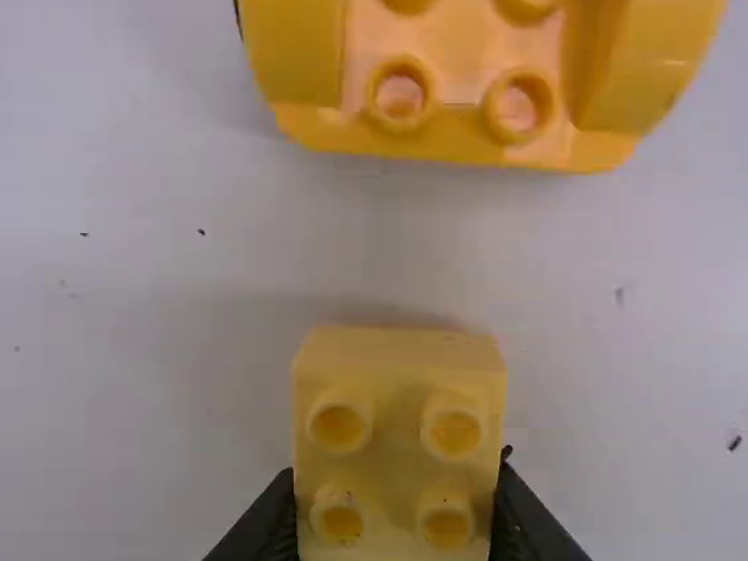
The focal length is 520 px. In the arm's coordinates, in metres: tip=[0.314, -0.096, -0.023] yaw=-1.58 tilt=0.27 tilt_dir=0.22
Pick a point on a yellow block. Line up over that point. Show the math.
Yellow block: pixel (397, 448)
Spot straight below the gripper: (394, 493)
Gap right in the picture: about 0.001 m
Gap up in the picture: about 0.015 m
Picture right, in the arm's axes = (cos(yaw), sin(yaw)) = (cos(-1.58), sin(-1.58)) = (-0.009, -1.000)
Picture up, in the arm's axes = (-sin(yaw), cos(yaw)) = (1.000, -0.009)
Move = gap right * picture right + gap up * picture up = 0.001 * (-0.009, -1.000) + 0.015 * (1.000, -0.009) = (0.015, -0.001) m
New position = tip + move = (0.314, -0.096) + (0.015, -0.001) = (0.329, -0.097) m
Length of the move = sqrt(0.015^2 + (-0.001)^2) = 0.015 m
Lined up already (within 0.02 m)? 0.015 < 0.02, so yes
